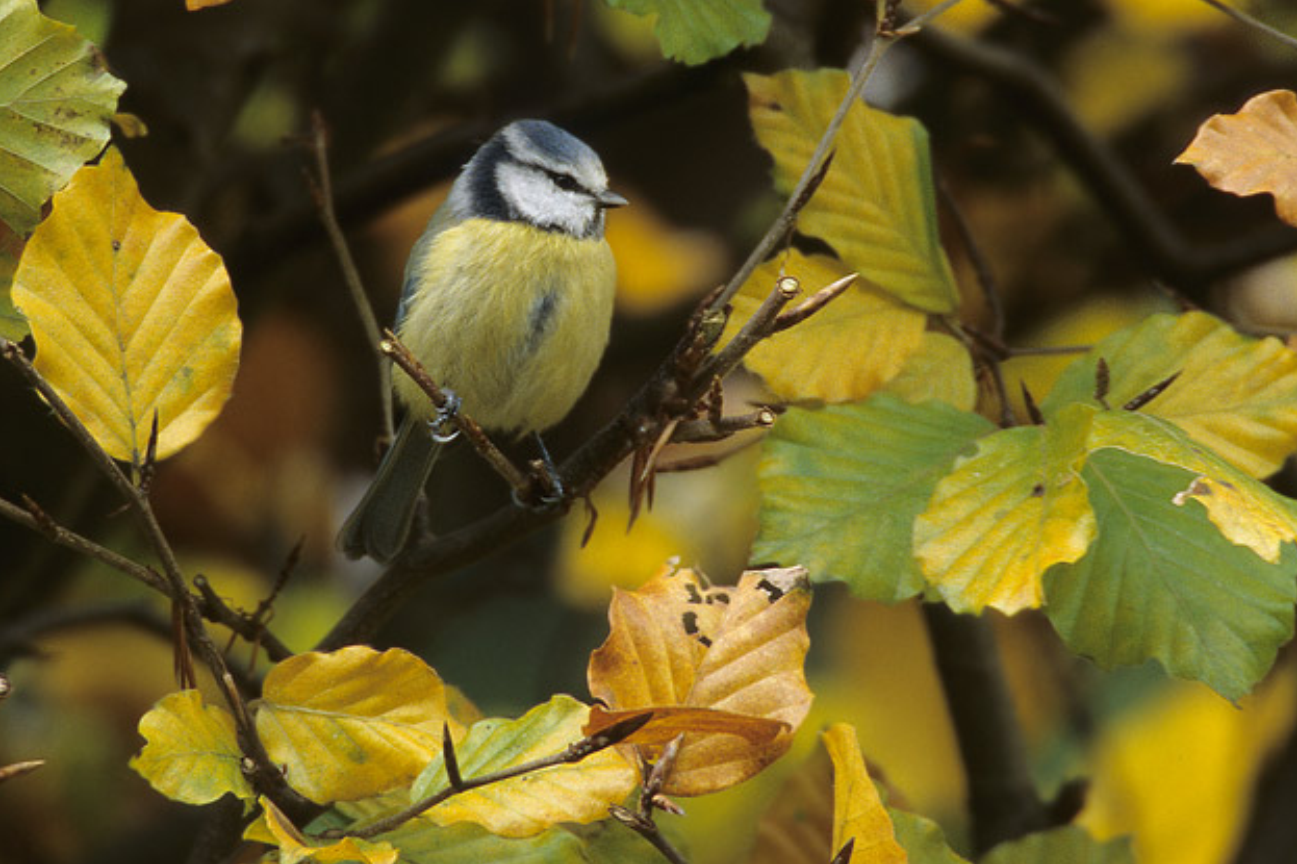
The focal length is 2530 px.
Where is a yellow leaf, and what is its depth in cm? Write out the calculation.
Location: (130, 313)
Edge pixels: (80, 171), (175, 450)
Apparent size = sqrt((175 - 80)**2 + (450 - 171)**2) = 295 px
True size ~ 6.7 cm
Depth = focal length * true size / apparent size = 2530 * 6.7 / 295 = 57.5 cm
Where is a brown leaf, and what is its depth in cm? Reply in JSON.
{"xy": [1287, 163], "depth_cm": 60.2}
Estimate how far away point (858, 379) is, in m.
0.656
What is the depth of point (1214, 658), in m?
0.610
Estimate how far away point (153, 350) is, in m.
0.580
